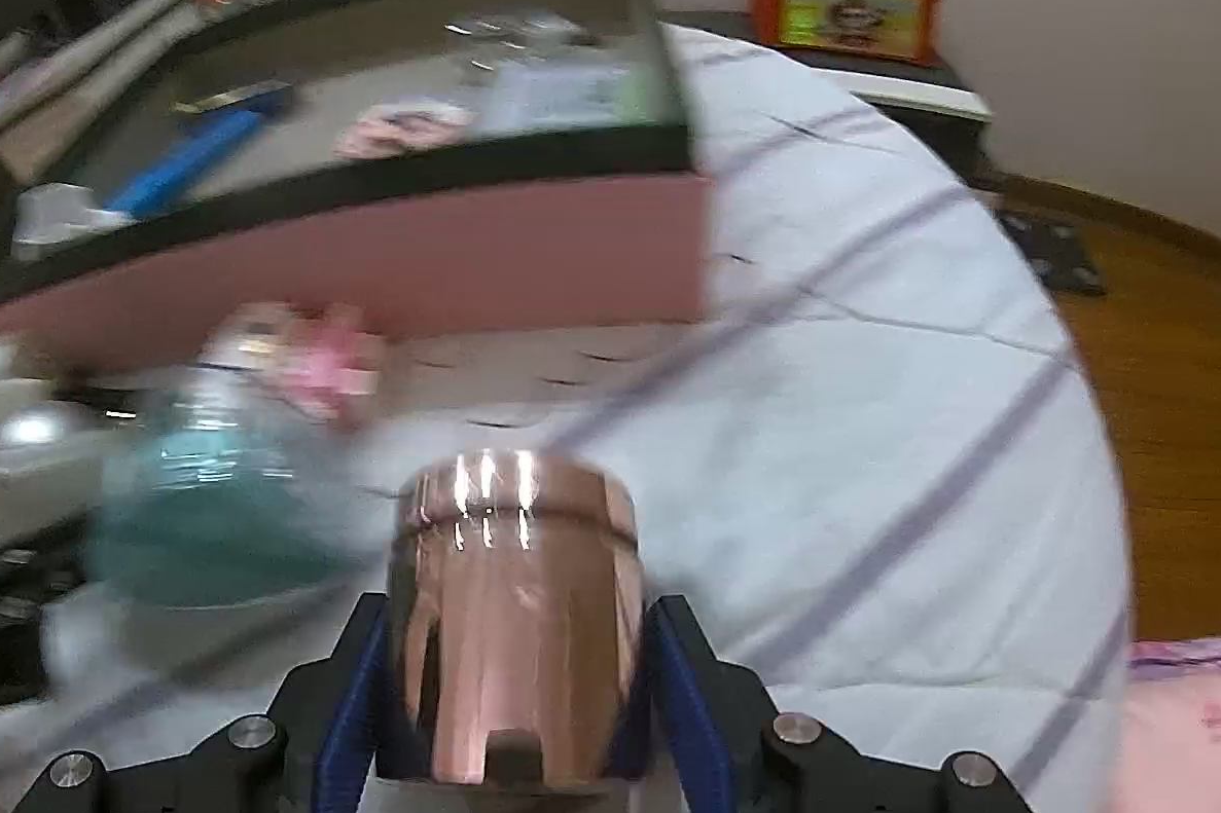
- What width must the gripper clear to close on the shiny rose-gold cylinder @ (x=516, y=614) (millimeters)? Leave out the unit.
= 39
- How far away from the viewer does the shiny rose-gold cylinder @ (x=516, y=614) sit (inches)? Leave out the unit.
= 3.4
